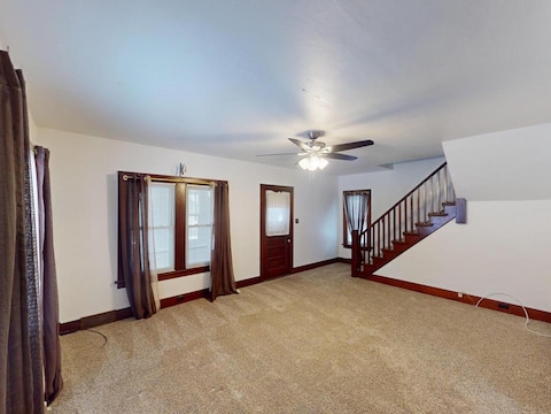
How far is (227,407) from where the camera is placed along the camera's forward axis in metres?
1.96

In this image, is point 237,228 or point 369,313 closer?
point 369,313

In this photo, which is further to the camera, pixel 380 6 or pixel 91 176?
pixel 91 176

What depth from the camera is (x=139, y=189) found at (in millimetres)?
3422

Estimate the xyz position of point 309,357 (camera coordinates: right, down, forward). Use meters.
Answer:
(0.32, 1.43, 2.60)

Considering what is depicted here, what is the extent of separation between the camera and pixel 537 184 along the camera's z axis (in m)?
3.40

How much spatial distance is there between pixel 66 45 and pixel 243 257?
3831 millimetres

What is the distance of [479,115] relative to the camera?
259cm

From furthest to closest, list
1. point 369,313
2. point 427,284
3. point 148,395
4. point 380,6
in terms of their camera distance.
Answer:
point 427,284
point 369,313
point 148,395
point 380,6

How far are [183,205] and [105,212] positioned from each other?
992 millimetres

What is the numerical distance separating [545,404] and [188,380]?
8.83ft

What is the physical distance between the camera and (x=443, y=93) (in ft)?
6.93

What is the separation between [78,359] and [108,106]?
2.35m

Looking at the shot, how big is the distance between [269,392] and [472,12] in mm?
2657

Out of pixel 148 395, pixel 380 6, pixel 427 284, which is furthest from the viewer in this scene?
pixel 427 284

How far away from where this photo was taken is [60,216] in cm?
301

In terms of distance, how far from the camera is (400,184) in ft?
18.9

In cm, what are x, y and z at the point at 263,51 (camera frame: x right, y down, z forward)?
(-7, -88, 153)

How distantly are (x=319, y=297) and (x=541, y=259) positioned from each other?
2.87 m

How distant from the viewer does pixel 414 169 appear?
18.3 ft

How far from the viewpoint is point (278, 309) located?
3.75 meters

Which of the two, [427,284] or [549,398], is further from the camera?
[427,284]

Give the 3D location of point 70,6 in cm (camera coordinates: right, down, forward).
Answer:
(-90, -88, 116)
